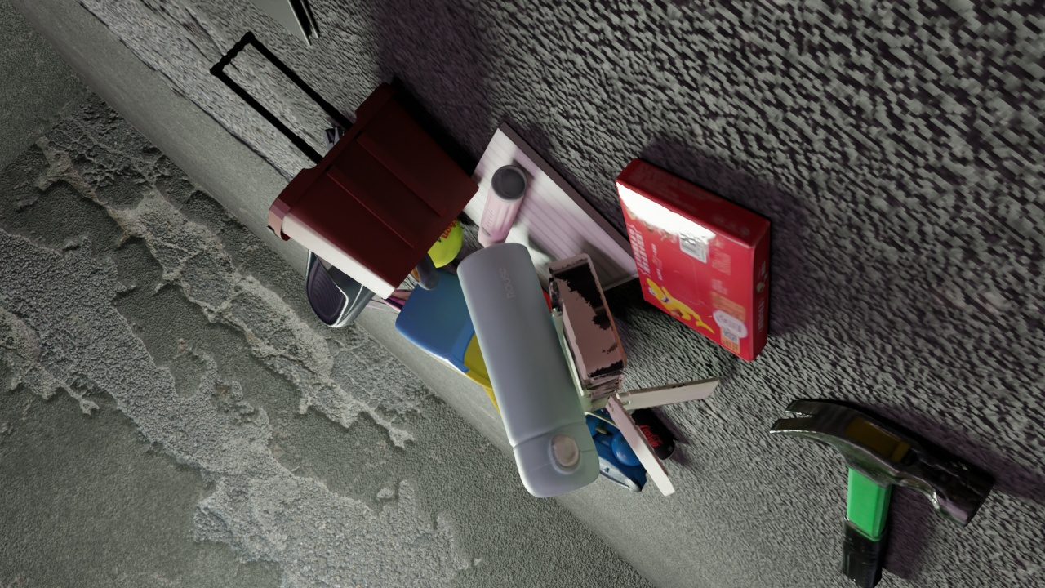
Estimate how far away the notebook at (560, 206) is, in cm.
61.2
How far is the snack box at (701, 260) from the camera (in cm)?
45.0
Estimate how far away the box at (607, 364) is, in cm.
58.1
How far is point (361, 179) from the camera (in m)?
0.546
